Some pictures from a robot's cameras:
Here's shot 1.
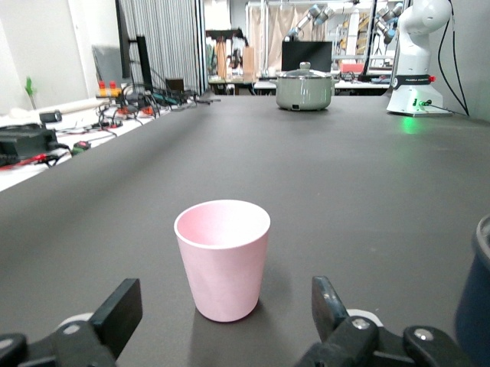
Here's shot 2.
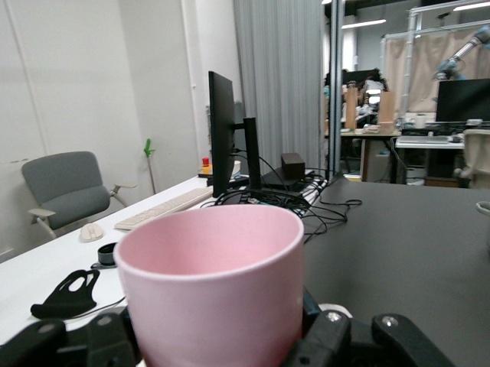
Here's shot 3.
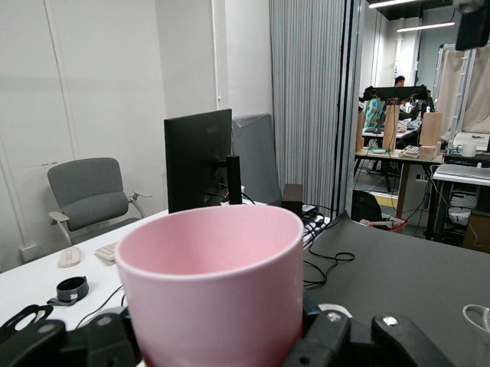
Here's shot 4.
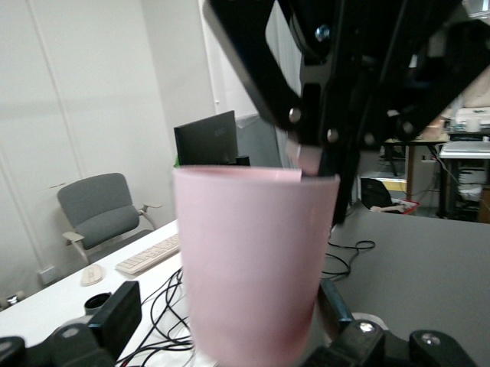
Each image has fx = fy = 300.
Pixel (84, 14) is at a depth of 202.2 cm.
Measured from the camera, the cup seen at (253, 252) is 10.5 cm away.
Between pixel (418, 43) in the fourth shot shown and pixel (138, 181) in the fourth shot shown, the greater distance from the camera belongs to pixel (138, 181) in the fourth shot shown.
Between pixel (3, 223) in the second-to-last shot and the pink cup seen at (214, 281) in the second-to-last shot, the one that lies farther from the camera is pixel (3, 223) in the second-to-last shot.
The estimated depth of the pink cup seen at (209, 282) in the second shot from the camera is 8.6 cm.
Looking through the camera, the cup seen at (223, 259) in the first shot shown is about 20.9 cm away.
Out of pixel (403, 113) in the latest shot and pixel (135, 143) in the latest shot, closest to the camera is pixel (403, 113) in the latest shot.
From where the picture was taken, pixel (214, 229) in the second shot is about 15.5 cm away.
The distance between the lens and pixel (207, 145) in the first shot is 77.2 cm.
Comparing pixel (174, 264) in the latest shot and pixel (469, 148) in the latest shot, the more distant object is pixel (469, 148) in the latest shot.
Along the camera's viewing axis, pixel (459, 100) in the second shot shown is 232.4 cm out.
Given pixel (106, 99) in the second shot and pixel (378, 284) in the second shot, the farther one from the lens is pixel (106, 99) in the second shot.
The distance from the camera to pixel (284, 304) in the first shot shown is 26.2 cm.
